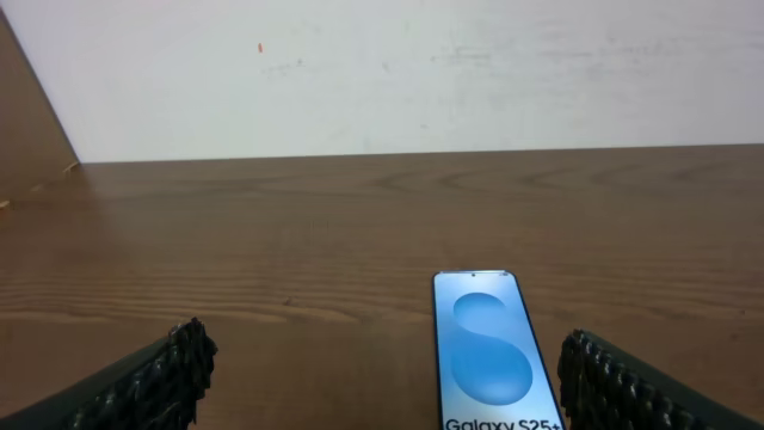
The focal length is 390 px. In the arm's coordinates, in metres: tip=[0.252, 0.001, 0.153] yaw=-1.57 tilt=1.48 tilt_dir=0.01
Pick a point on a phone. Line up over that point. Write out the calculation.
Phone: pixel (494, 387)
Where the gripper would land: below the picture
Gap right in the picture ≈ 0.066 m
Gap up in the picture ≈ 0.095 m
Picture right, in the arm's axes = (cos(yaw), sin(yaw)) = (cos(-1.57), sin(-1.57)) = (0.001, -1.000)
Picture up, in the arm's axes = (-sin(yaw), cos(yaw)) = (1.000, 0.001)
Move = gap right × picture right + gap up × picture up = 0.066 × (0.001, -1.000) + 0.095 × (1.000, 0.001) = (0.095, -0.066) m
Goal = tip + move = (0.252, 0.001) + (0.095, -0.066) = (0.347, -0.065) m
Distance to move = √(0.095² + (-0.066)²) = 0.116 m
Already lined up (within 0.02 m)? 0.116 ≥ 0.02, so no
